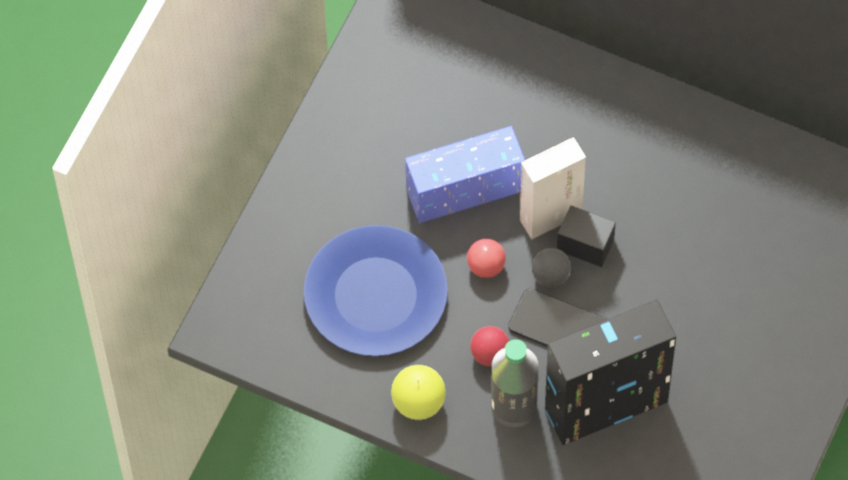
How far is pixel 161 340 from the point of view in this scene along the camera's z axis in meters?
5.644

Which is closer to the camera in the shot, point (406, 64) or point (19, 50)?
point (406, 64)

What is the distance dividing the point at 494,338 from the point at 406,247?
0.695ft

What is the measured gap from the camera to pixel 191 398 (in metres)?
5.970

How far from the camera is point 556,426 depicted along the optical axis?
5.185 meters

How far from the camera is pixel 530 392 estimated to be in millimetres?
5117

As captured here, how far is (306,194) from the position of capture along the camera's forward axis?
211.55 inches

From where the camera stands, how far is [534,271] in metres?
5.273

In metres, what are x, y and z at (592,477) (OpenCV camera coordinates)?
(0.238, 0.336, 5.176)

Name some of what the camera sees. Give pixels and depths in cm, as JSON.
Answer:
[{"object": "box", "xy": [586, 236], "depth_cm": 527.3}]

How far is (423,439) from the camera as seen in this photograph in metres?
5.203

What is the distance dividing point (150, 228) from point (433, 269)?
0.418m

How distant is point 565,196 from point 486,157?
0.420 feet

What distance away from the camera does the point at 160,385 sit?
5.747 metres

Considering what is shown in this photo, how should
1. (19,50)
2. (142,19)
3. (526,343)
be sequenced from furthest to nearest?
(19,50) > (526,343) > (142,19)

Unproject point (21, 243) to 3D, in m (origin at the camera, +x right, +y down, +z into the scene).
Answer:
(-0.701, 0.006, 6.366)

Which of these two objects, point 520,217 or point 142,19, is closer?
point 142,19

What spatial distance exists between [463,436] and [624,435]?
0.229 m
